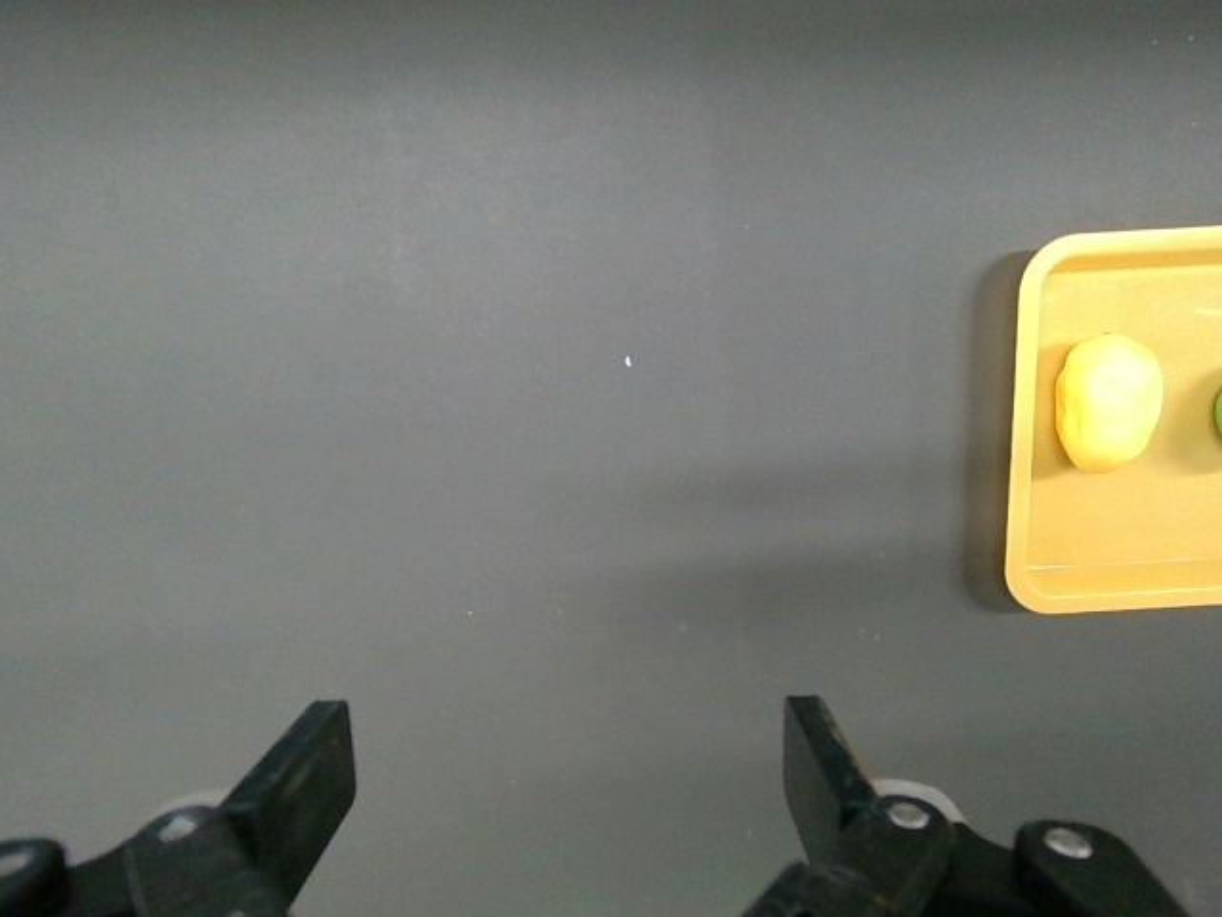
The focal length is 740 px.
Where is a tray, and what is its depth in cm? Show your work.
Position in the image: (1117, 539)
Edges: (1113, 234), (1113, 610)
Span in the image = 610 − 234 = 376 px
Physical span ≈ 26.4 cm
Depth = focal length × physical span ÷ span in the image = 740 × 26.4 ÷ 376 = 52.0 cm
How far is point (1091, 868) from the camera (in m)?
0.092
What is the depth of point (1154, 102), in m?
0.486
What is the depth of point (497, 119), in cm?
48.5
